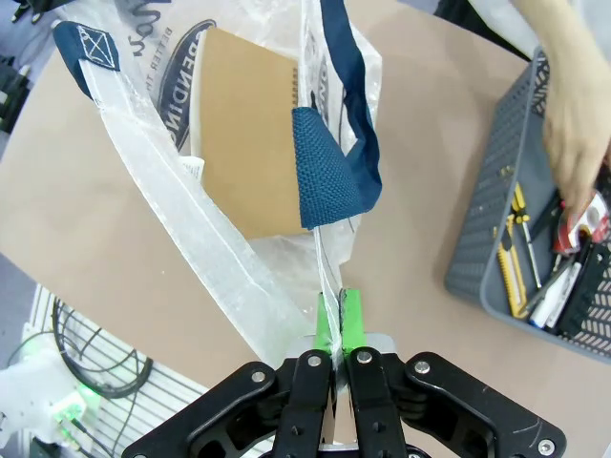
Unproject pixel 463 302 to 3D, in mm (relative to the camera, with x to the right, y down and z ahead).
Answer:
(192, 82, 386)

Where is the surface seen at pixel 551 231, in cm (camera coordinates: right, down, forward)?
(32.6, -0.6, 37.9)

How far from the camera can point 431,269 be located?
0.391 m

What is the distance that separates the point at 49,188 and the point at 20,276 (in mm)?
374

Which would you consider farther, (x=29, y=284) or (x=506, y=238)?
(x=29, y=284)

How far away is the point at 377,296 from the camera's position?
393 mm

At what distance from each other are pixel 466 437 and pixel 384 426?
30 millimetres

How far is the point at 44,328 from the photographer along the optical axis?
570mm

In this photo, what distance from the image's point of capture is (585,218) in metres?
0.333

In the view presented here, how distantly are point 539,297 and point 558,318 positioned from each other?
0.045 metres

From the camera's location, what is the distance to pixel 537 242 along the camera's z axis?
38.0 cm

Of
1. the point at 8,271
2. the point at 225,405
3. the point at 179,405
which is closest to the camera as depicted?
the point at 225,405

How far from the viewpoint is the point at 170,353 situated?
409 mm

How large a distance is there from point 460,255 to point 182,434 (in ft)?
1.152

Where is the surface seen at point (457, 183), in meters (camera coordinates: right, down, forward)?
(0.186, -0.064, 0.394)

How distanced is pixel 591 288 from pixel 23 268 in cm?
83.7

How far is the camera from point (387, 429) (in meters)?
0.074

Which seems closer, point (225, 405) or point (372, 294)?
point (225, 405)

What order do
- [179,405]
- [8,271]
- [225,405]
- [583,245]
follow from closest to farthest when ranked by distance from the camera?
1. [225,405]
2. [583,245]
3. [179,405]
4. [8,271]

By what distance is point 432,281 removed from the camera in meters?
0.390

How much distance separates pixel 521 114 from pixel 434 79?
15.4 cm

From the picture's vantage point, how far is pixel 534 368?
1.232 feet

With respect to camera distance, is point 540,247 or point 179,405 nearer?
point 540,247
